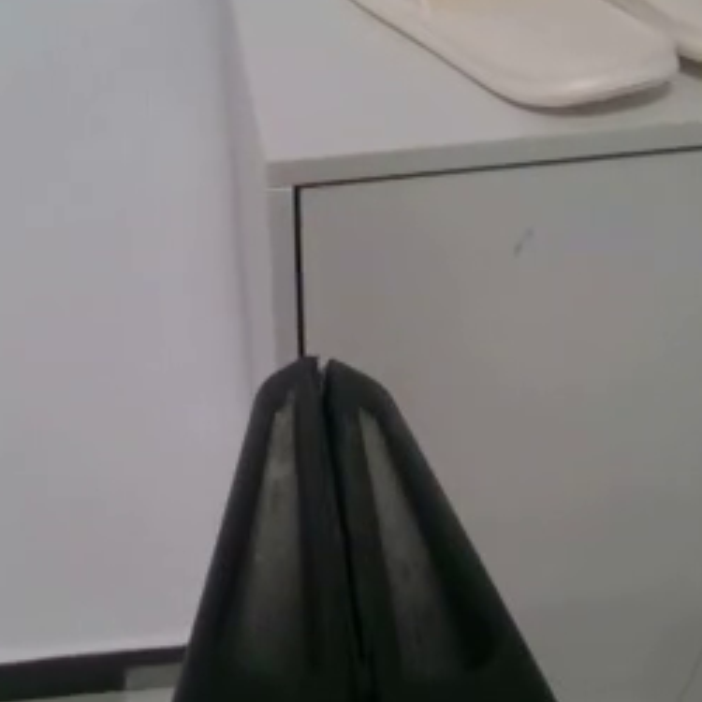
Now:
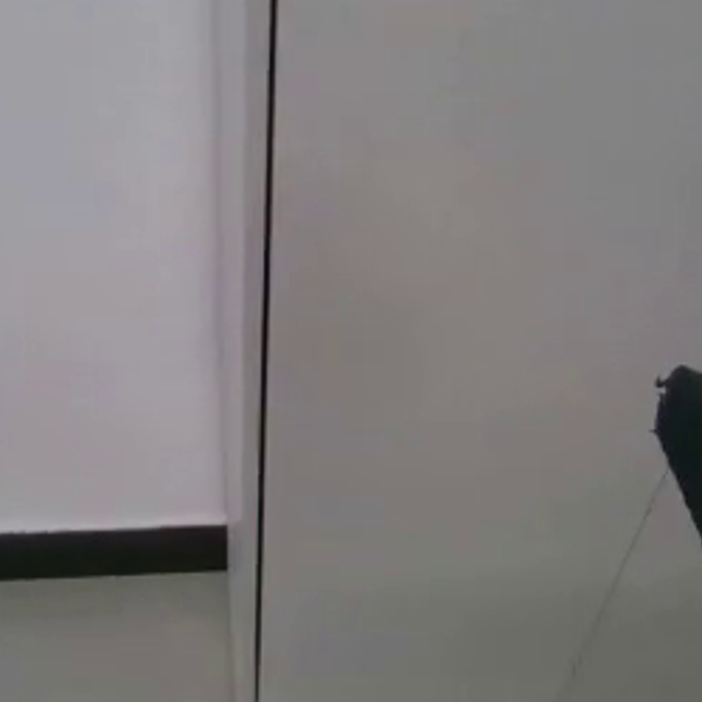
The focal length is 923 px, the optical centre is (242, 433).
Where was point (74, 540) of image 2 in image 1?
[127, 659]
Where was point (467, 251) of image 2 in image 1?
[500, 493]
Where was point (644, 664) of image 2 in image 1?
out of view
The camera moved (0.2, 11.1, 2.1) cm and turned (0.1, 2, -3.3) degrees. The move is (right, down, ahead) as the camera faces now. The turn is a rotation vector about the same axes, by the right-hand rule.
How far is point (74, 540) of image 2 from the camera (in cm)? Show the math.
In image 1: (127, 659)
Lens distortion: small
Corrected for the turn = (127, 659) rotated by (-0.1, -2, 3.3) degrees = (81, 654)
Parallax in y = 654 − 540 = 114 px
Pixels from centre = 654 − 433 = 221 px
Depth = (focal length × move down − pixels from centre × move ahead) / parallax = (923 × 11.1 − 221 × 2.1) / 114 = (10245.3 − 464.1) / 114 = 9781.2 / 114 = 85.8 cm
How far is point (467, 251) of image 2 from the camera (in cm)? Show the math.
In image 1: (500, 493)
Lens distortion: small
Corrected for the turn = (500, 493) rotated by (-0.1, -2, 3.3) degrees = (462, 508)
Parallax in y = 508 − 251 = 257 px
Pixels from centre = 508 − 433 = 75 px
Depth = (focal length × move down − pixels from centre × move ahead) / parallax = (923 × 11.1 − 75 × 2.1) / 257 = (10245.3 − 157.5) / 257 = 10087.8 / 257 = 39.3 cm
